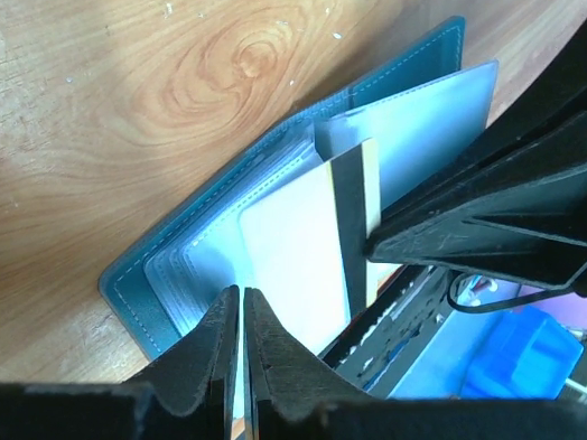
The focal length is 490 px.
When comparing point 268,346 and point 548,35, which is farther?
point 548,35

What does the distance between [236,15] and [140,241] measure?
0.064 m

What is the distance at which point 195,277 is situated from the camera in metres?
0.137

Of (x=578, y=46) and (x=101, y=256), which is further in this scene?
(x=578, y=46)

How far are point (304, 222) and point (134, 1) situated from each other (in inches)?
3.26

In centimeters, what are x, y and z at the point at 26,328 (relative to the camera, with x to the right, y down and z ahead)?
(-6.3, 2.6, 10.8)

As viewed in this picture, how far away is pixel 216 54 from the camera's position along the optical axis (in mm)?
124

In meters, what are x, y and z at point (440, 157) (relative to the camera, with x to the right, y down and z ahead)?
(0.056, -0.024, 0.193)

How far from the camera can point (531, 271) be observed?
196 mm

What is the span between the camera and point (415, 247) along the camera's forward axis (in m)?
0.184

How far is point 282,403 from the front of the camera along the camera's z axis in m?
0.066

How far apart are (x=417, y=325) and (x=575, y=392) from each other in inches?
184.27

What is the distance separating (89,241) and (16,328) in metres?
0.026

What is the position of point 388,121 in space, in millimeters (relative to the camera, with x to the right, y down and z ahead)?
(30, -32, 164)

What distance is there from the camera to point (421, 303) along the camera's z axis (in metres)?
0.377

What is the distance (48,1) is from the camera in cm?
8.7

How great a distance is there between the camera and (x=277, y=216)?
0.489 ft

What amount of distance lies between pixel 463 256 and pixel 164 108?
0.130 metres

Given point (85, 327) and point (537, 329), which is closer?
point (85, 327)

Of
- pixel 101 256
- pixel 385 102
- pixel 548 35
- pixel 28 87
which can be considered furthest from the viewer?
pixel 548 35

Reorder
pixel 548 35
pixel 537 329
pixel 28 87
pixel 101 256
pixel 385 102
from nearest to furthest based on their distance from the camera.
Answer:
1. pixel 28 87
2. pixel 101 256
3. pixel 385 102
4. pixel 548 35
5. pixel 537 329

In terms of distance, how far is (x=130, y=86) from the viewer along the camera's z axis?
107 millimetres

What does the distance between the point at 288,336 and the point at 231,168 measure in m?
0.060
